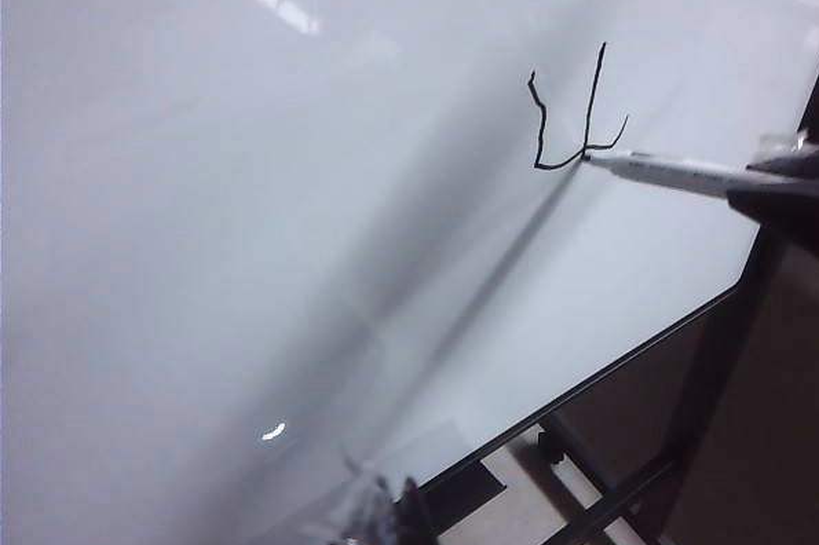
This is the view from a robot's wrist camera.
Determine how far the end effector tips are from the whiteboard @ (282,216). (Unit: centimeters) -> Roughly 18cm.
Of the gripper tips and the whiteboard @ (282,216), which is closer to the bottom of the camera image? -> The gripper tips.
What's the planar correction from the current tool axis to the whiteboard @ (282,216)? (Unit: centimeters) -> Left: 6cm / down: 3cm.
